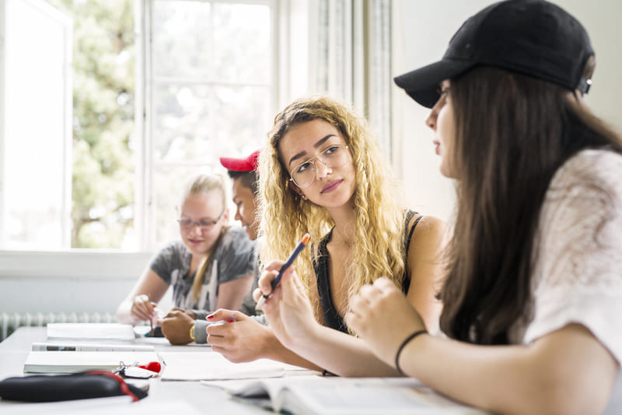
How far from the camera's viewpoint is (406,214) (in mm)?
1583

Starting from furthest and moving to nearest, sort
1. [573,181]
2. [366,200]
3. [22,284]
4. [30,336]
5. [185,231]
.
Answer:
[22,284] > [185,231] > [30,336] > [366,200] > [573,181]

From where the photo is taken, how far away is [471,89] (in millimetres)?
834

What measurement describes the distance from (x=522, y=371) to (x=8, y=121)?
3204 millimetres

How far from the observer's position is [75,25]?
26.0 ft

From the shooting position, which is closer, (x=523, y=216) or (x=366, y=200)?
(x=523, y=216)

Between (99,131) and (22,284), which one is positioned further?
(99,131)

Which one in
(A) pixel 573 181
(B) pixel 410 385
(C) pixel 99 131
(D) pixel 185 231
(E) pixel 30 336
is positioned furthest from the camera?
(C) pixel 99 131

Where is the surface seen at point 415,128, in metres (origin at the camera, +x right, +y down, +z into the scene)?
(0.45, -0.34, 2.59)

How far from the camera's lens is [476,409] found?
2.37ft

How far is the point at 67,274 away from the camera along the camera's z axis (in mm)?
3064

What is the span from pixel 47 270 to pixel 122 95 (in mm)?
5512

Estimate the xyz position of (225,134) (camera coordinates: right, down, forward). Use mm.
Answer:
(-490, -417, 3410)

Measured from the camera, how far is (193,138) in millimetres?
3404

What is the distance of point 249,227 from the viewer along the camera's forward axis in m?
2.33

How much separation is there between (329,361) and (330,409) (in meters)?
0.38

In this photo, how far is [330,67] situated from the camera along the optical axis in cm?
310

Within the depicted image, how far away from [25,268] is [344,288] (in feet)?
6.90

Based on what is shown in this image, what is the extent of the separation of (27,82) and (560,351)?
3.41m

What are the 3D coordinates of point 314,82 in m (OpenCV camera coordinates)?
(0.02, -0.65, 3.11)

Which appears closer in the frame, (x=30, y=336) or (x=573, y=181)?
(x=573, y=181)

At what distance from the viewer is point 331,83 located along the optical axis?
10.1 feet

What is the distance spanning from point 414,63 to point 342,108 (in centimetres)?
99
